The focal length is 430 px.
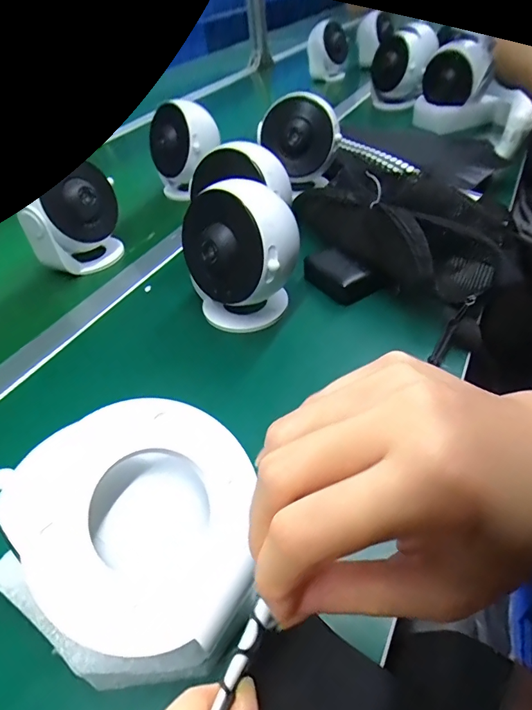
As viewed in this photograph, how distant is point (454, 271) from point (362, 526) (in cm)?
40.0

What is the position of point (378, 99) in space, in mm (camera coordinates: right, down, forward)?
(228, -518, 875)

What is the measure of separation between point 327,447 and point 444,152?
0.682 metres

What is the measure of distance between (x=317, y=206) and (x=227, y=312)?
17.1 cm

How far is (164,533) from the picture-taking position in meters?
0.162

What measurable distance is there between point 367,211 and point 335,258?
5.4 cm

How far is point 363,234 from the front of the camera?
1.373ft

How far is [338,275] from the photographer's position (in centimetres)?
43.7

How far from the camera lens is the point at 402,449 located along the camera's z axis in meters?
0.105

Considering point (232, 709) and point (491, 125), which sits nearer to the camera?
point (232, 709)

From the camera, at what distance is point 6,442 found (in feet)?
1.148

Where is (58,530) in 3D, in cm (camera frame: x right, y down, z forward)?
(-6.8, 5.8, 14.1)

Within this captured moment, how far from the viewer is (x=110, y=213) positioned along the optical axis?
52.1cm

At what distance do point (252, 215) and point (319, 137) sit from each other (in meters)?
0.293

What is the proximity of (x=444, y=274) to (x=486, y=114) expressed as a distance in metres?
0.500

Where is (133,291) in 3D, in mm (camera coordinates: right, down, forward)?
(-147, -70, 480)

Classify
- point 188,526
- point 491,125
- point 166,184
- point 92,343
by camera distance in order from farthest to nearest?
point 491,125
point 166,184
point 92,343
point 188,526

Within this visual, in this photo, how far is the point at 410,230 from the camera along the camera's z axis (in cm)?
38.2

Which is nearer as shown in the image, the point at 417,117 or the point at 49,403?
the point at 49,403

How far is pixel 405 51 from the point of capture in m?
0.792

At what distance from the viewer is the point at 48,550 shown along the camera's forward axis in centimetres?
13.8

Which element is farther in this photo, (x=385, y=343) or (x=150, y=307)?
(x=150, y=307)

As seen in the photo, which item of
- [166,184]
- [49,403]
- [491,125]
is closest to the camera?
[49,403]
